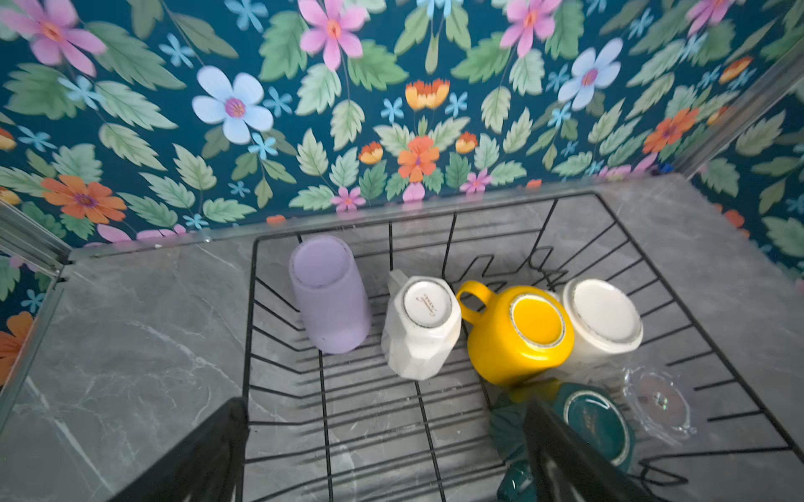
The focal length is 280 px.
distance left right from fingers to the lilac tumbler (cm)? Left by 4.8 cm.
Estimate depth: the lilac tumbler. [cm] About 25.6 cm.
